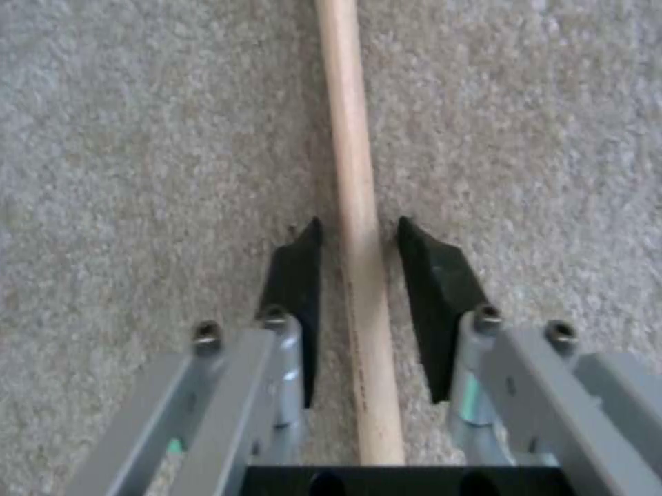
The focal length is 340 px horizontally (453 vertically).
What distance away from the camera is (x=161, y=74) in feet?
0.41

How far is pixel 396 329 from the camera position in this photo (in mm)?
129

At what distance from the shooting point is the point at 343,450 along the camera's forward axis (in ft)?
0.43

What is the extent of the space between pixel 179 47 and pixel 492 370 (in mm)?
128

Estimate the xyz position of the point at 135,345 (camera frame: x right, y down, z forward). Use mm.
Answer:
(-77, 29, 131)

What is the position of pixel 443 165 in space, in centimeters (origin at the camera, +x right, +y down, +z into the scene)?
(4.1, -2.3, 12.4)

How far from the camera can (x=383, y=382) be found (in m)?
0.12

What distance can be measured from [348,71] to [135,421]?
0.314 feet

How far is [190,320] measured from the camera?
130 millimetres

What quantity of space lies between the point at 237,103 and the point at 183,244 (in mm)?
45

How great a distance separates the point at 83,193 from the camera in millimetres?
127

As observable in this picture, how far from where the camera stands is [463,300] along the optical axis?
0.08 m

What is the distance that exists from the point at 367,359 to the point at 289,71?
8.3 cm

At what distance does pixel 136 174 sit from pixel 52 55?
4.4cm

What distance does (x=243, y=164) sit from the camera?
0.12 meters

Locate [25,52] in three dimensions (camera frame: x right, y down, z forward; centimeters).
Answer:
(-11.2, -5.4, 12.3)

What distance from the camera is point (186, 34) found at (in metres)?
0.12

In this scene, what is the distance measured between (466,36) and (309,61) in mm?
57
